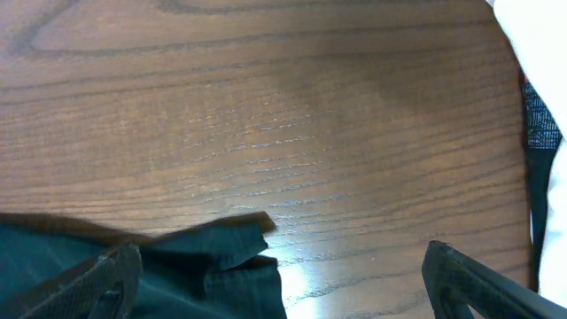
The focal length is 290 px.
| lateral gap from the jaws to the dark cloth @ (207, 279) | 5.5 cm left |
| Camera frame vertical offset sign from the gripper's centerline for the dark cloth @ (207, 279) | down |
